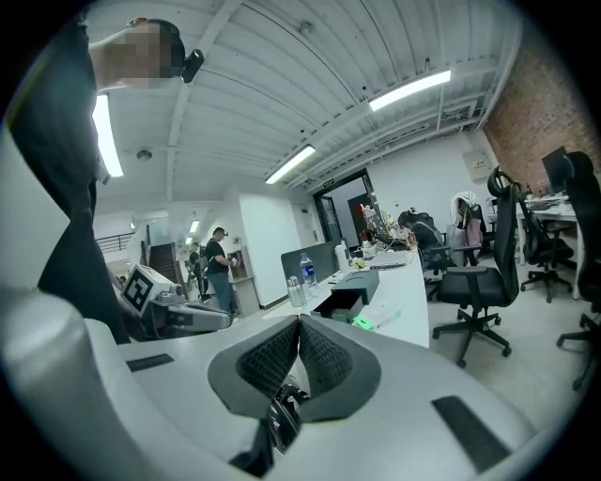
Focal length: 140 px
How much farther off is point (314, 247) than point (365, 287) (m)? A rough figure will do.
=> 0.4 m
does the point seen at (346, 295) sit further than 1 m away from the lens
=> Nope
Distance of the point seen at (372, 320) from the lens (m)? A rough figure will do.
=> 0.4 m
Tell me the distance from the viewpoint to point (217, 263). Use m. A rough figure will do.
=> 1.9 m
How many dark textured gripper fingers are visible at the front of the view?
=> Two
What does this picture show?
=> A fisheye view over a gripper in an office with a cluttered white desk, black office chairs, a brick wall and several people.
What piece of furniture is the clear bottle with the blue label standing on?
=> The white desk
